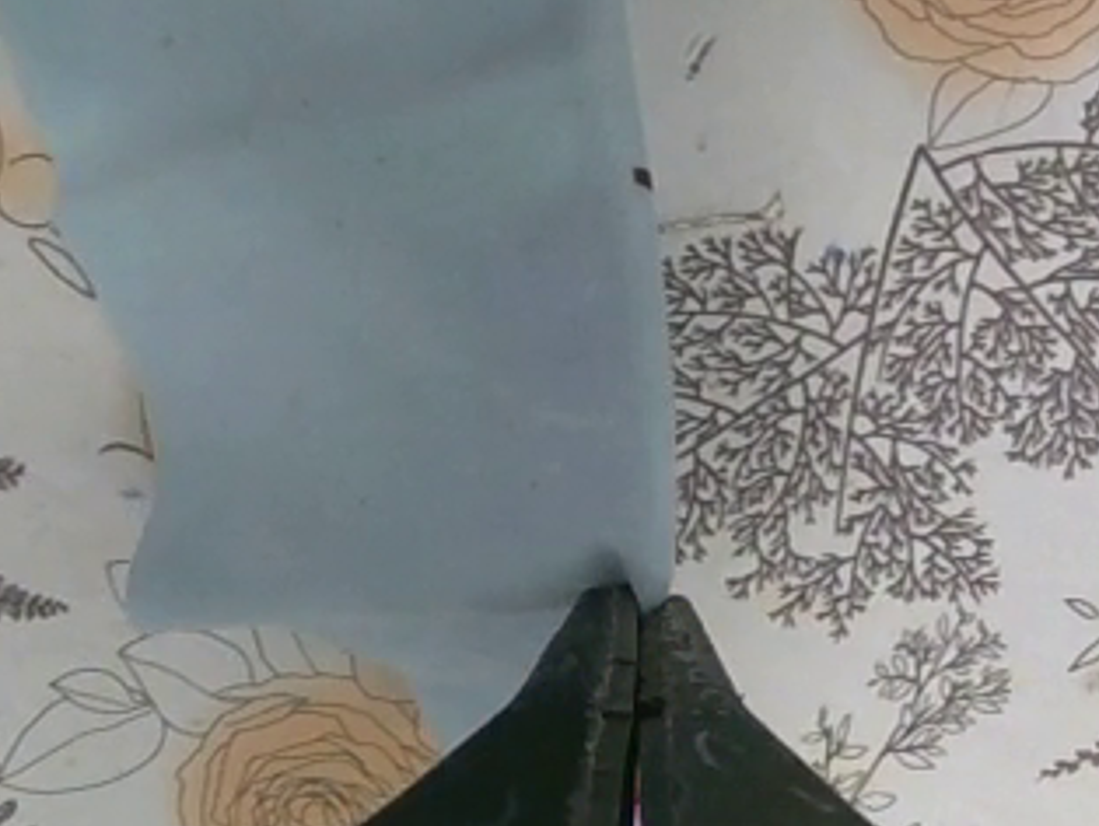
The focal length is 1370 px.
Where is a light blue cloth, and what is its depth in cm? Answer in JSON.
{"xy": [323, 64], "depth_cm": 14.7}
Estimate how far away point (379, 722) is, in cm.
18.7
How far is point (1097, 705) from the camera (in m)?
0.186
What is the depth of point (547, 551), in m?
0.155
